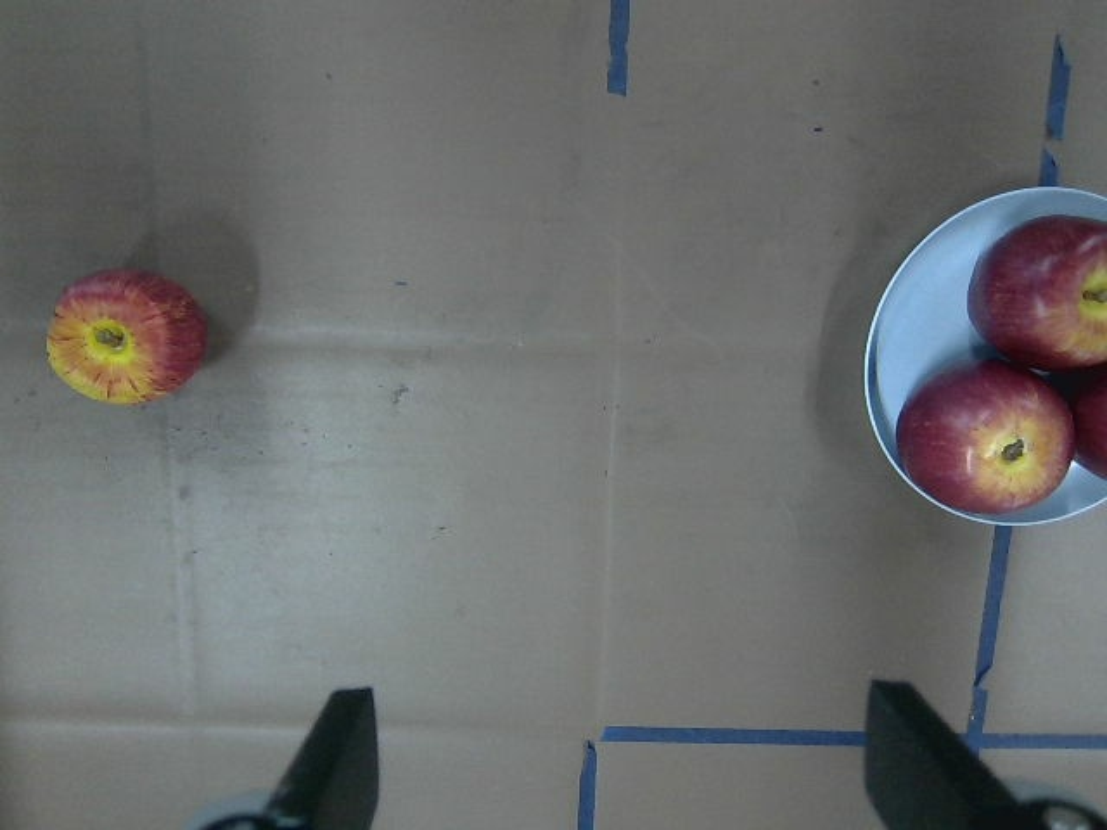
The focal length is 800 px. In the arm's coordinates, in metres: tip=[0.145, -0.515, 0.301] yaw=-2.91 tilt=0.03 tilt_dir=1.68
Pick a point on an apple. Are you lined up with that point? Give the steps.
Apple: at (128, 329)
Where the gripper would land: (582, 452)
Error right in the picture ≈ -0.221 m
Error up in the picture ≈ 0.075 m
Picture right, in the arm's axes = (cos(yaw), sin(yaw)) = (cos(-2.91), sin(-2.91)) = (-0.973, -0.230)
Picture up, in the arm's axes = (-sin(yaw), cos(yaw)) = (0.230, -0.973)
Move = error right * picture right + error up * picture up = -0.221 * (-0.973, -0.230) + 0.075 * (0.230, -0.973) = (0.232, -0.022) m
Target = tip + move = (0.145, -0.515) + (0.232, -0.022) = (0.377, -0.537) m
Distance to move = sqrt(0.232^2 + (-0.022)^2) = 0.233 m
Lined up (within 0.02 m)? 0.233 >= 0.02, so no
